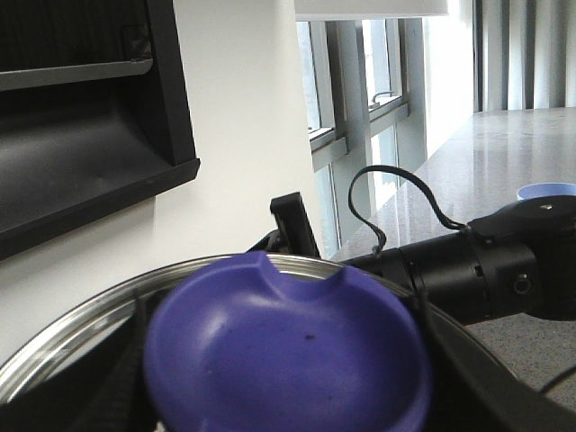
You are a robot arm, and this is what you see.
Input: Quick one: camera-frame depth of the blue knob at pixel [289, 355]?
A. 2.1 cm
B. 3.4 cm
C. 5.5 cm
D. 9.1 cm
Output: D. 9.1 cm
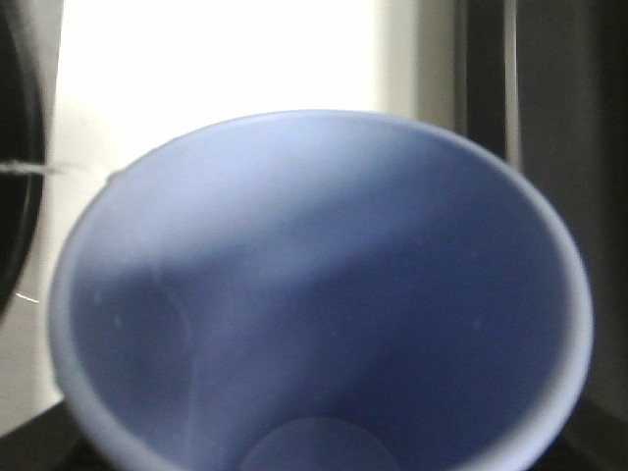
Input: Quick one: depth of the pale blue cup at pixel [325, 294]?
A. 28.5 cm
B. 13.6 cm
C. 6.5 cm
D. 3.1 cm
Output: B. 13.6 cm
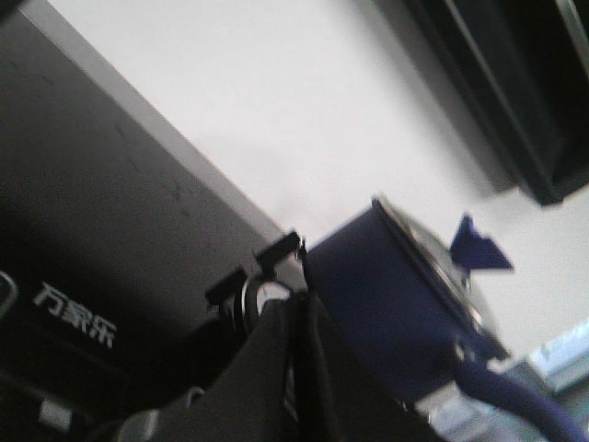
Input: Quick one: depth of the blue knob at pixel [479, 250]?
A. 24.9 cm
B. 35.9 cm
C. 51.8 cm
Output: B. 35.9 cm
